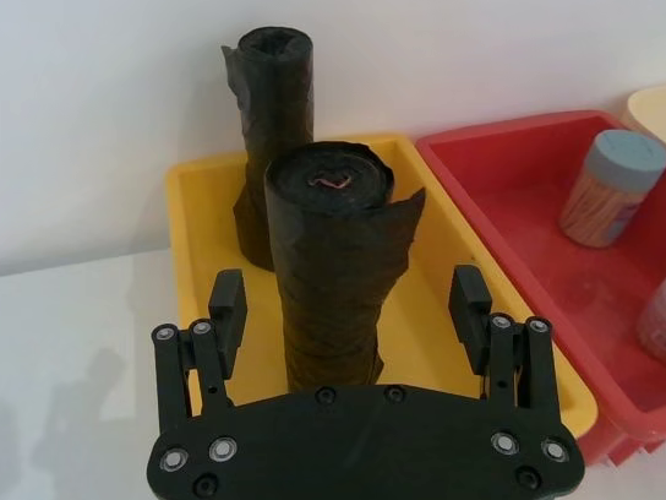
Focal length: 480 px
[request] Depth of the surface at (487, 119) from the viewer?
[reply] Roughly 40.7 centimeters from the viewpoint.
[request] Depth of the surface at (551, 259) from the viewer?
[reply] Roughly 39.3 centimeters from the viewpoint.
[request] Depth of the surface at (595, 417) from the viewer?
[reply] Roughly 22.0 centimeters from the viewpoint.
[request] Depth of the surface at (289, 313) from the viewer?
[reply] Roughly 22.6 centimeters from the viewpoint.
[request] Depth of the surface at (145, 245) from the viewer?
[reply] Roughly 39.7 centimeters from the viewpoint.
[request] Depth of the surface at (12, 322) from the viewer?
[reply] Roughly 32.6 centimeters from the viewpoint.
